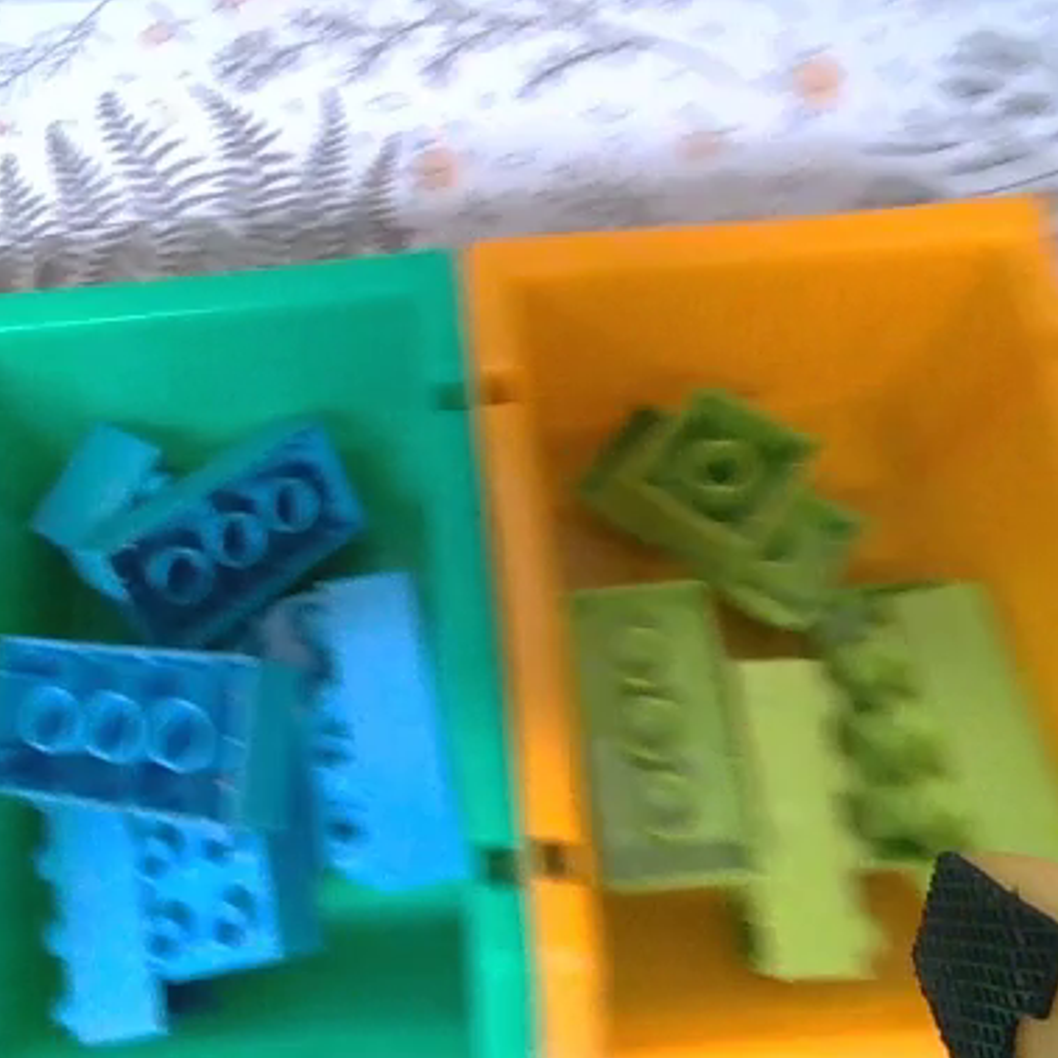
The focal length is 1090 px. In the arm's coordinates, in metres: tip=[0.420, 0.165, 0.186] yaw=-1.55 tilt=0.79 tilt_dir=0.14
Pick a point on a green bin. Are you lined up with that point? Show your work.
Green bin: at (182, 300)
Going straight down, the gripper lands at: (477, 901)
Offset right in the image ≈ -0.059 m
Offset up in the image ≈ 0.120 m
Image right, in the arm's axes = (cos(yaw), sin(yaw)) = (cos(-1.55), sin(-1.55)) = (0.021, -1.000)
Image up, in the arm's axes = (-sin(yaw), cos(yaw)) = (1.000, 0.021)
Move = offset right * image right + offset up * image up = -0.059 * (0.021, -1.000) + 0.120 * (1.000, 0.021) = (0.119, 0.062) m
Target = tip + move = (0.420, 0.165) + (0.119, 0.062) = (0.539, 0.227) m
Length of the move = sqrt(0.119^2 + 0.062^2) = 0.134 m
Lined up (within 0.02 m)? 0.134 >= 0.02, so no
